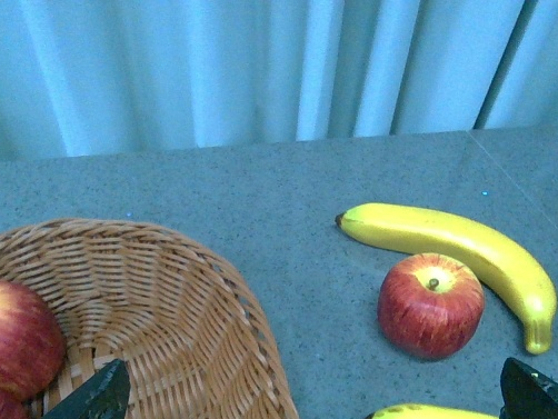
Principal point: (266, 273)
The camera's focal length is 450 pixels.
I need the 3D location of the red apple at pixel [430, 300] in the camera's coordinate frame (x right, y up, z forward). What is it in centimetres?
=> [10.4, -1.7, 27.9]
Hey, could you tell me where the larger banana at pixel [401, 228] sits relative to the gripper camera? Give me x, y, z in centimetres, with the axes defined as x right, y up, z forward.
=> [11.5, 3.8, 37.5]
